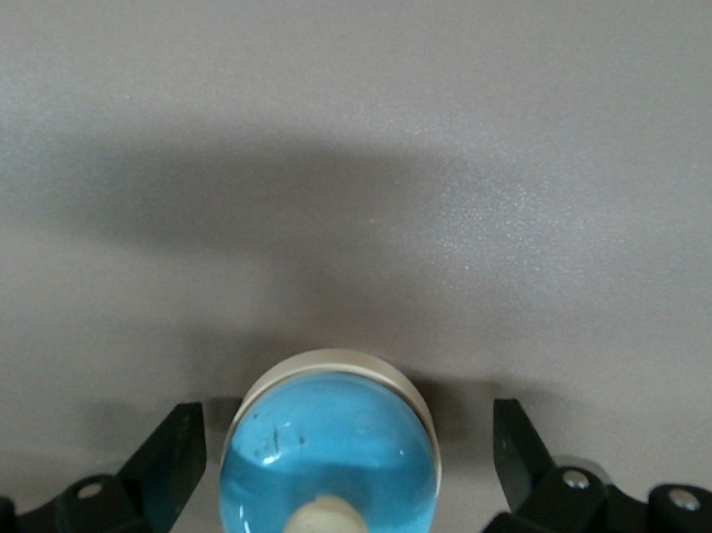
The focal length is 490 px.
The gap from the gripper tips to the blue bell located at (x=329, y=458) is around 0.045 m.
